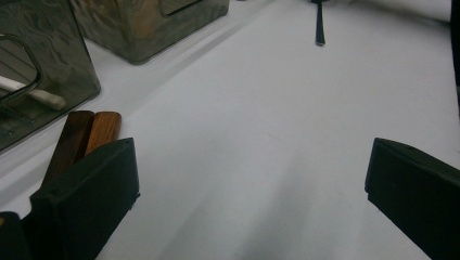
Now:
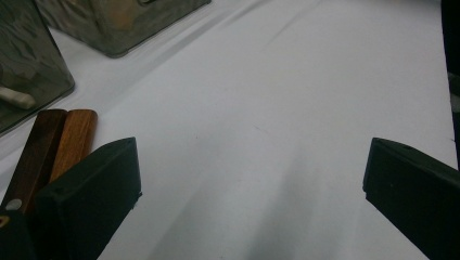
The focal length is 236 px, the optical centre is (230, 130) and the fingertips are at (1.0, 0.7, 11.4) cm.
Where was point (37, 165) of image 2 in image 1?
[69, 161]
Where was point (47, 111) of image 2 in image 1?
[76, 112]
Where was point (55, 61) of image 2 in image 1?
[86, 67]
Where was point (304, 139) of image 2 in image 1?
[314, 146]
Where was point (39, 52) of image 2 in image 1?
[72, 59]
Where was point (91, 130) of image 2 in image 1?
[116, 131]
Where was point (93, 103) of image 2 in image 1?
[118, 106]
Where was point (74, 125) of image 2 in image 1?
[101, 125]
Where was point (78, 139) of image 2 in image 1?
[105, 138]
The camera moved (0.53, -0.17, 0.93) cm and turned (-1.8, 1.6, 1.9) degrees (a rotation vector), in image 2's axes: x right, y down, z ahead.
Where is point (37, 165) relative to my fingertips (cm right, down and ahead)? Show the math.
Same point in image 1: (69, 161)
Lens distortion: small
Without the rotation = (69, 161) rotated by (1.8, -1.6, -1.9) degrees = (61, 160)
Disparity in x = 61 - 37 = 24 px
Pixels from centre = 61 - 230 = -169 px
Depth = (focal length × move right - pixels from centre × move ahead) / disparity = (236 × 0.53 - (-169) × 0.93) / 24 = (125.08 - (-157.17)) / 24 = 282.25 / 24 = 11.8 cm
Right of the camera = (x - centre x) × depth / focal length = (37 - 230) × 11.8 / 236 = -9.7 cm
Down from the camera = (y - centre y) × depth / focal length = (165 - 130) × 11.8 / 236 = 1.8 cm
Offset = (right, down, depth) - fingertips = (-9.7, 1.8, 11.8) - (1.0, 0.7, 11.4) = (-10.7, 1.1, 0.4) cm
Is that point where the fingertips would close? no
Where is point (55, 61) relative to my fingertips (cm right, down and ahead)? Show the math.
Same point in image 1: (86, 67)
Lens distortion: small
Without the rotation = (86, 67) rotated by (1.8, -1.6, -1.9) degrees = (73, 63)
Disparity in x = 73 - 55 = 18 px
Pixels from centre = 73 - 230 = -157 px
Depth = (focal length × move right - pixels from centre × move ahead) / disparity = (236 × 0.53 - (-157) × 0.93) / 18 = (125.08 - (-146.01)) / 18 = 271.09 / 18 = 15.1 cm
Right of the camera = (x - centre x) × depth / focal length = (55 - 230) × 15.1 / 236 = -11.2 cm
Down from the camera = (y - centre y) × depth / focal length = (61 - 130) × 15.1 / 236 = -4.4 cm
Offset = (right, down, depth) - fingertips = (-11.2, -4.4, 15.1) - (1.0, 0.7, 11.4) = (-12.2, -5.1, 3.7) cm
Is that point where the fingertips would close? no
